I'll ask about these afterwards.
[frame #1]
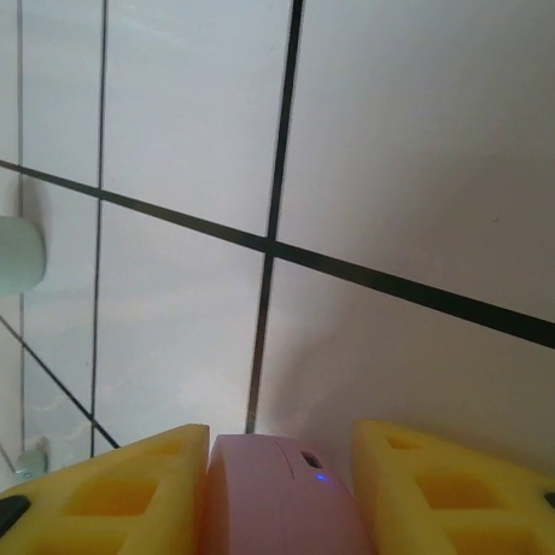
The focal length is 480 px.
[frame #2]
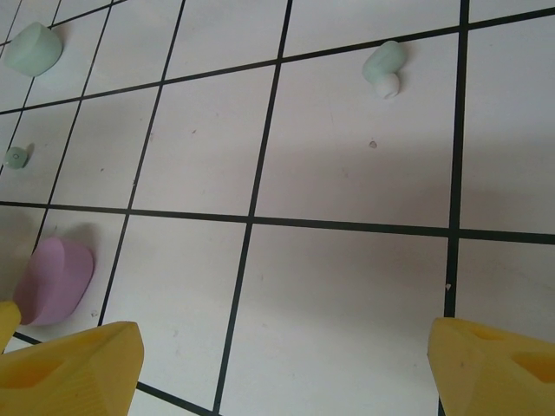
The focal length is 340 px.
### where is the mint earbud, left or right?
Right.

